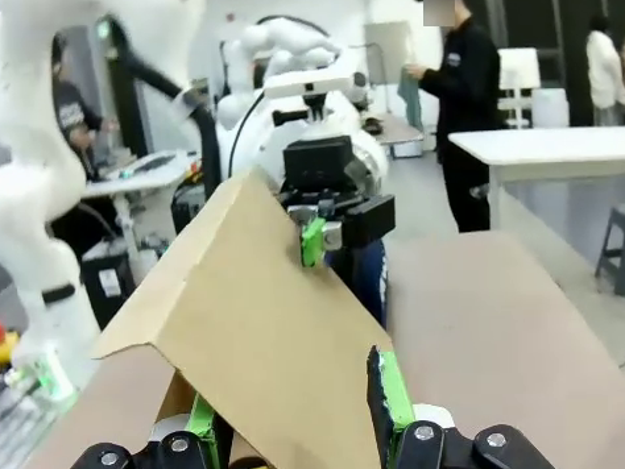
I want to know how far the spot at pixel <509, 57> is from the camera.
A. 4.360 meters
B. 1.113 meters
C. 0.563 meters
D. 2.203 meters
A

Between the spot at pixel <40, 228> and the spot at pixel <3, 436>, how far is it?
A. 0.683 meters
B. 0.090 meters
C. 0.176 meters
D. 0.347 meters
D

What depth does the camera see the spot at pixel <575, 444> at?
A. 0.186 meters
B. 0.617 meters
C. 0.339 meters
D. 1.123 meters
C

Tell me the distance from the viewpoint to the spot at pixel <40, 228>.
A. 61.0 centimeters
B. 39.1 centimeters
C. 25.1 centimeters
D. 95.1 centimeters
A

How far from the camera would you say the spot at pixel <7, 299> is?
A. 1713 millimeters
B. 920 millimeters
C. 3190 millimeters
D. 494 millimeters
C

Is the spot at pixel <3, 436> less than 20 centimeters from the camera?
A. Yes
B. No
B

